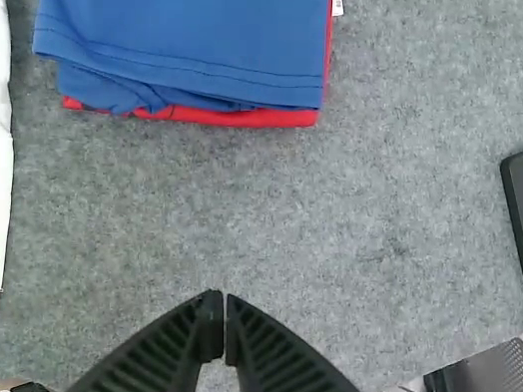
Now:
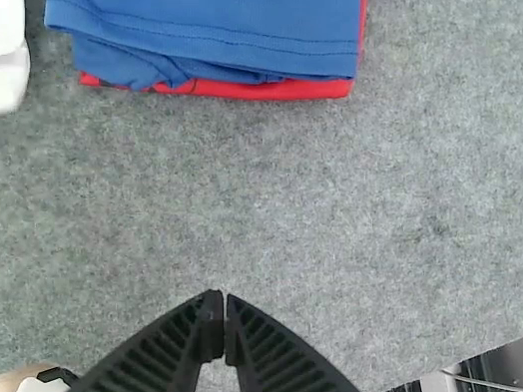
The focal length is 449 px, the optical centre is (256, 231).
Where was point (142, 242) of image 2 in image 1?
[118, 259]
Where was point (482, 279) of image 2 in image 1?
[440, 297]
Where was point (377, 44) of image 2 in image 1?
[342, 79]
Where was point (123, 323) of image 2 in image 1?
[97, 338]
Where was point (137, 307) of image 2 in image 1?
[112, 322]
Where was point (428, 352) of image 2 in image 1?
[391, 367]
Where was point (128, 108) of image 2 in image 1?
[108, 131]
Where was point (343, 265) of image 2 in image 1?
[311, 283]
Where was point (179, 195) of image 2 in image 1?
[155, 214]
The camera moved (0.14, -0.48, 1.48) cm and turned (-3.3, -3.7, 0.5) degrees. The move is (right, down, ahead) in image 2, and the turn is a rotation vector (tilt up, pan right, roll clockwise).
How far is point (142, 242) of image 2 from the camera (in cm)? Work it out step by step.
Match in image 1: (118, 259)
Lens distortion: small
Corrected for the turn = (118, 259) rotated by (3.3, 3.7, -0.5) degrees = (150, 234)
Parallax in x = 150 − 142 = 8 px, too small to triangulate
Estimated depth ≈ 25.9 cm
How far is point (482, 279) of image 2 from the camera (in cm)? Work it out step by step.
Match in image 1: (440, 297)
Lens distortion: small
Corrected for the turn = (440, 297) rotated by (3.3, 3.7, -0.5) degrees = (474, 271)
Parallax in x = 474 − 482 = -8 px, too small to triangulate
Estimated depth ≈ 32.7 cm
